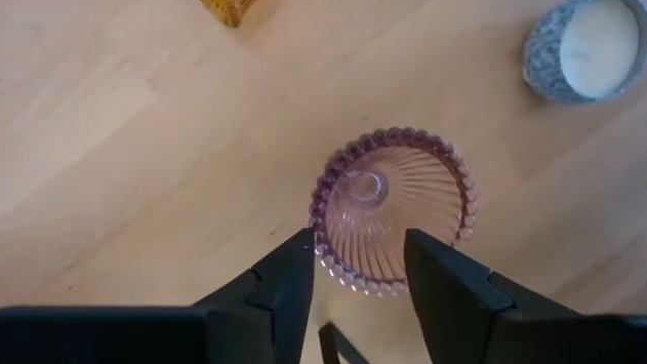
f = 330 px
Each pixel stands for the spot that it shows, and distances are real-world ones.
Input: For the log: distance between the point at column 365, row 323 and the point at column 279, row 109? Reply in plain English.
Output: The actual distance between the point at column 365, row 323 and the point at column 279, row 109 is close to 164 mm.
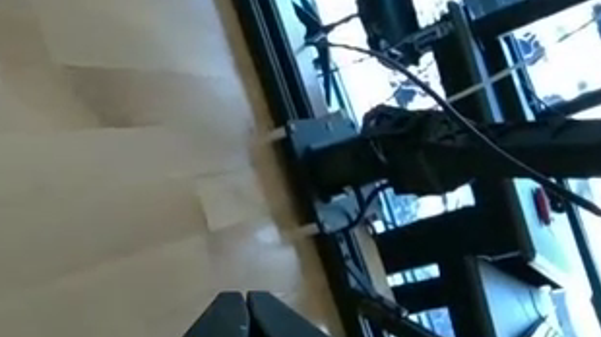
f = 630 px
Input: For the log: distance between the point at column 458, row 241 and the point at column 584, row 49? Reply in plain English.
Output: The actual distance between the point at column 458, row 241 and the point at column 584, row 49 is close to 2881 mm.
